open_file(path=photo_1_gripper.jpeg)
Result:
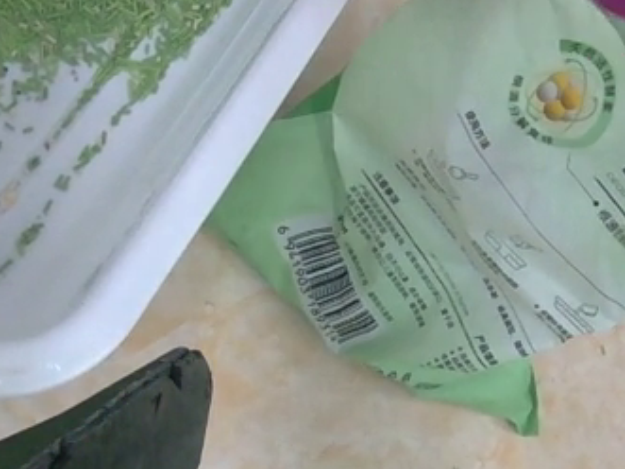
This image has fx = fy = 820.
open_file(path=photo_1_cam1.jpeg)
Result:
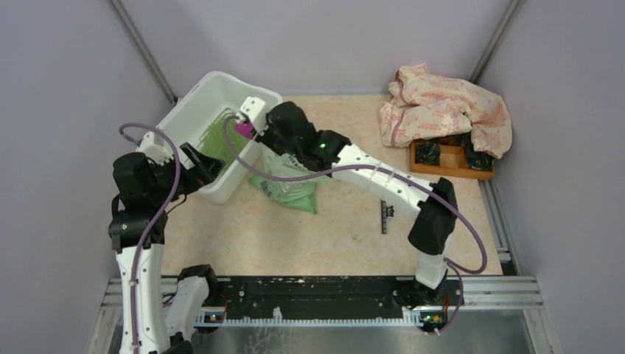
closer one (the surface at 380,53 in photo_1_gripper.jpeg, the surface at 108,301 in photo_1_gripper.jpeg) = the surface at 108,301 in photo_1_gripper.jpeg
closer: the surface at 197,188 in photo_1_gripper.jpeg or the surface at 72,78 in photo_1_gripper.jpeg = the surface at 197,188 in photo_1_gripper.jpeg
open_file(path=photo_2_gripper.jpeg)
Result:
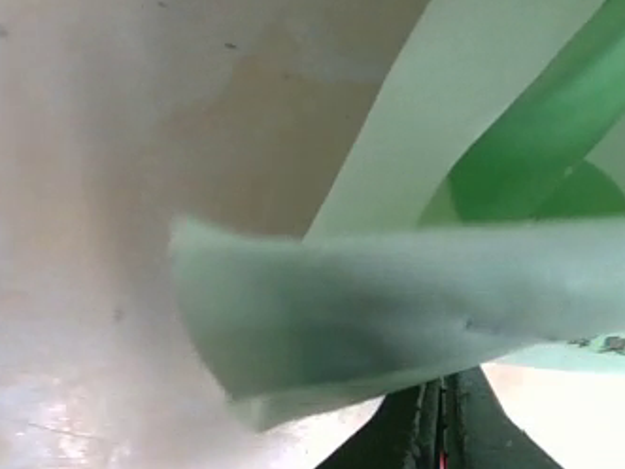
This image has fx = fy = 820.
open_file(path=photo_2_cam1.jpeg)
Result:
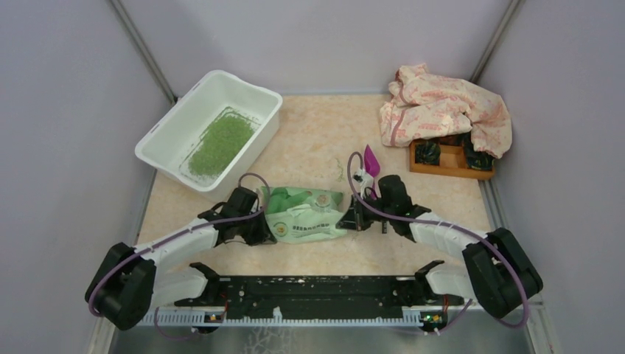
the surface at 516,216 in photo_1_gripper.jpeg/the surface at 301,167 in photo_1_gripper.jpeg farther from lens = the surface at 301,167 in photo_1_gripper.jpeg
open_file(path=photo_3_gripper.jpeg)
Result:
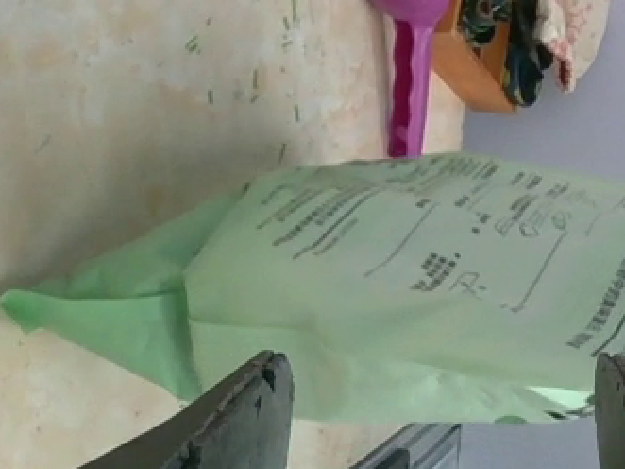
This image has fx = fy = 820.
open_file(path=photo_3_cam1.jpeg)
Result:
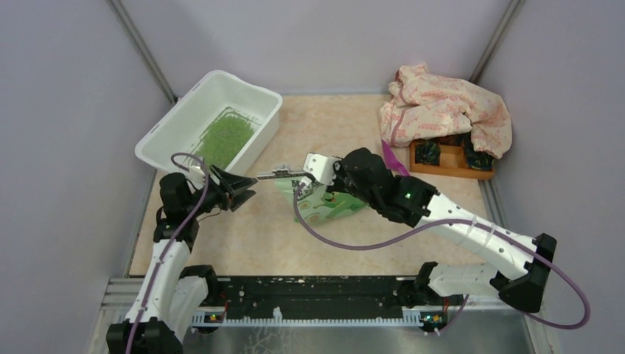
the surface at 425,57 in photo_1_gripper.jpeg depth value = 349mm
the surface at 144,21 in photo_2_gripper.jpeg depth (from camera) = 102mm
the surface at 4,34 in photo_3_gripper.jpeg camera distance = 305mm
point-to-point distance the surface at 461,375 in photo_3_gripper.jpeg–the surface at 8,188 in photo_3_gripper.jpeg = 180mm
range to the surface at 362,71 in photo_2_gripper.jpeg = 116mm
